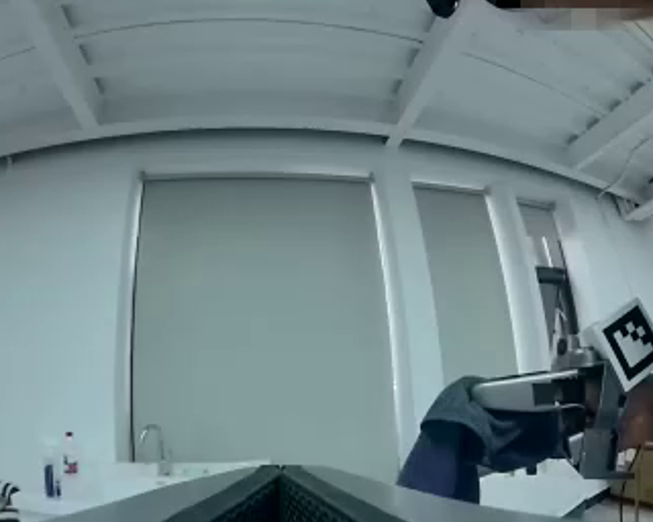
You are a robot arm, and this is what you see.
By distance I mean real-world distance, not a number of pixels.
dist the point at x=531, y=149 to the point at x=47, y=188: 3.5 metres
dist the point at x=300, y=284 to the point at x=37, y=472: 1.8 metres
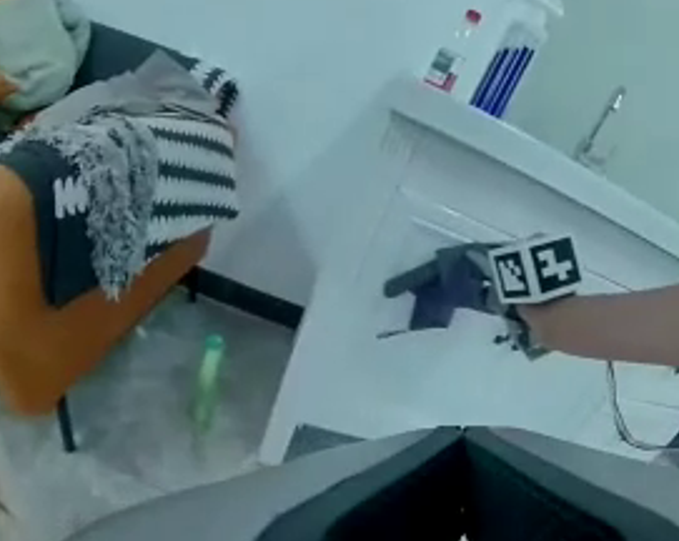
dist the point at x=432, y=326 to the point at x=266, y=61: 0.8 metres
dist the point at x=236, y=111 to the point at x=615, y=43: 1.1 metres
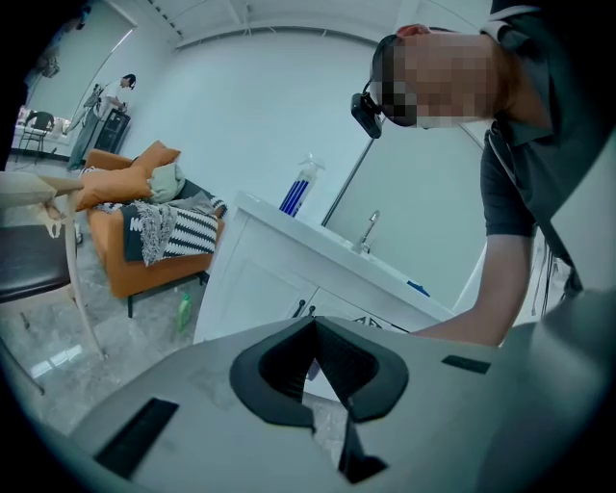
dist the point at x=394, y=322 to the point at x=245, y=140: 1.3 metres
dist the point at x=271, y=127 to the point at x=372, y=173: 0.8 metres
